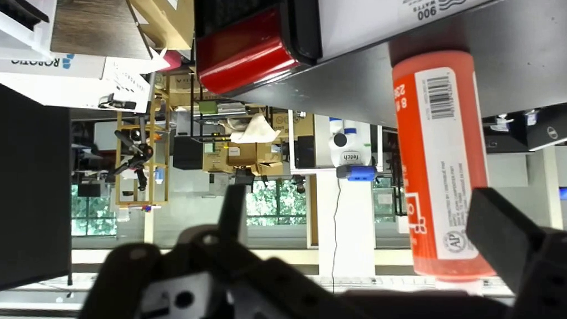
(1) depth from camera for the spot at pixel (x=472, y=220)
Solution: roughly 0.16 metres
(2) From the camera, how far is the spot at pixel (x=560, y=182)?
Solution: roughly 4.13 metres
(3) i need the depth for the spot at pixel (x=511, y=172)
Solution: roughly 4.33 metres
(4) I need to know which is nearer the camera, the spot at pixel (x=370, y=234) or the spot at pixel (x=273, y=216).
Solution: the spot at pixel (x=370, y=234)
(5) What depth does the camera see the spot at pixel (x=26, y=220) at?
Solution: roughly 1.53 metres
